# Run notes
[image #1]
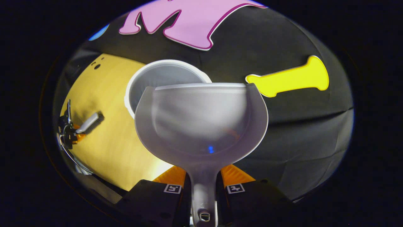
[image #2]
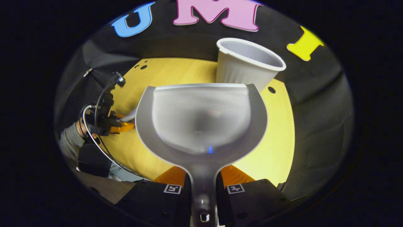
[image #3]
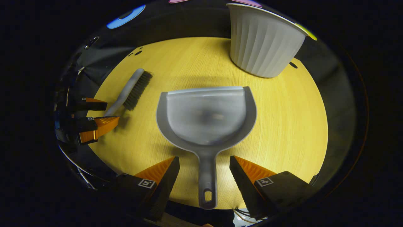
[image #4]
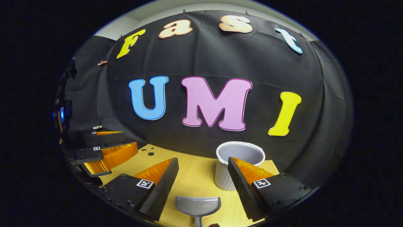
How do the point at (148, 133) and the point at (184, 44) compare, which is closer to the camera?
point at (184, 44)

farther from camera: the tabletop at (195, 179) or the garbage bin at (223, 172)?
tabletop

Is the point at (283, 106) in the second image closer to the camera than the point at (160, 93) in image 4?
Yes.

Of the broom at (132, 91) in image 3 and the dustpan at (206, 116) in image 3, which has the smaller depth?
dustpan

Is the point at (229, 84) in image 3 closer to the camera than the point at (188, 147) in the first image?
No.

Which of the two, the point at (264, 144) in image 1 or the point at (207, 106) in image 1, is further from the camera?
point at (264, 144) in image 1

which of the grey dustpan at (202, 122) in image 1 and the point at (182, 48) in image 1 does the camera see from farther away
point at (182, 48) in image 1

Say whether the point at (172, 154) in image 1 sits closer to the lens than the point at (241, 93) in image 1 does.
Yes.

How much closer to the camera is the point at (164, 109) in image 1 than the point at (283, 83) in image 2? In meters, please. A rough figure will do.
0.30

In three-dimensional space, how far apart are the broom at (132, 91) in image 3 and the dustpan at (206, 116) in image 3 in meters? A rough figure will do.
0.25

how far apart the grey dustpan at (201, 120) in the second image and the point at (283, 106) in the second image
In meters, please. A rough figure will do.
0.50

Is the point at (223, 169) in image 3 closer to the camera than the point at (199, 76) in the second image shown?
Yes.

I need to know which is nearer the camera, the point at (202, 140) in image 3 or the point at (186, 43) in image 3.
point at (202, 140) in image 3

